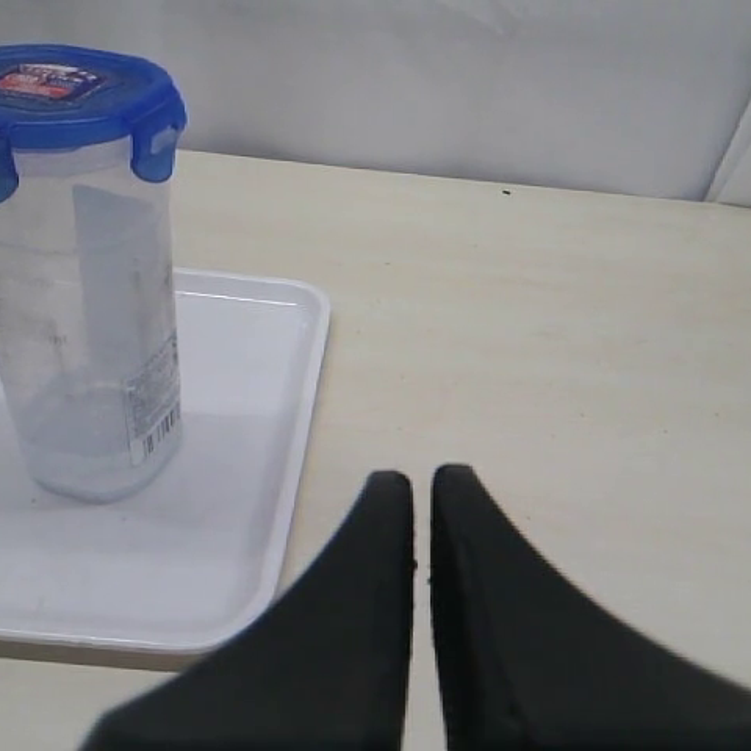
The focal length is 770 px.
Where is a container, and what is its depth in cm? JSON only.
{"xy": [79, 329], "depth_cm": 28.4}
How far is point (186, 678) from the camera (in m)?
0.062
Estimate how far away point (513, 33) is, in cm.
59.8
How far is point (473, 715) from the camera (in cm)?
6.8
